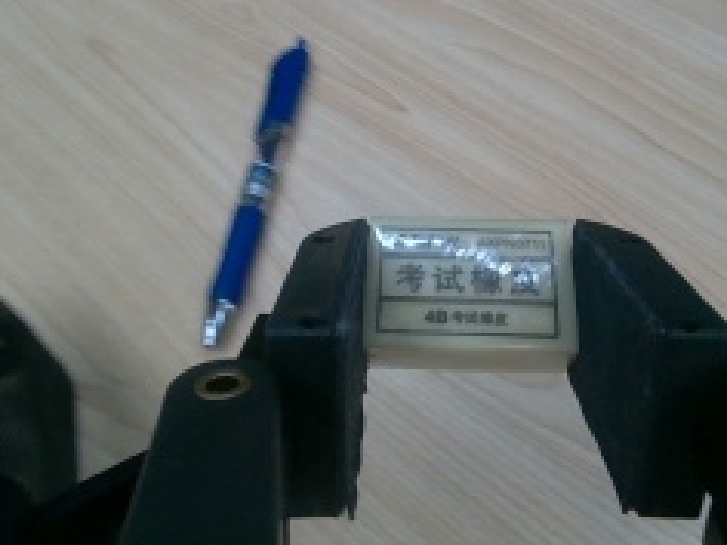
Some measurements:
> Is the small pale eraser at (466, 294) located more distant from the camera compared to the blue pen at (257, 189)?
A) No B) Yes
A
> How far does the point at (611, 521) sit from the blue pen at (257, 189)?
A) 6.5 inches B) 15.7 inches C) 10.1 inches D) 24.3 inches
A
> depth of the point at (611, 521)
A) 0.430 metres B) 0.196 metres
B
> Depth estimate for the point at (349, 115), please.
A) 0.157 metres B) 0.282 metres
B
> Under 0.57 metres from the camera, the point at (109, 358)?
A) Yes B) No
A
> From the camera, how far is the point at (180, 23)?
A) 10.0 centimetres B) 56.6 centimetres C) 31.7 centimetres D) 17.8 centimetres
C
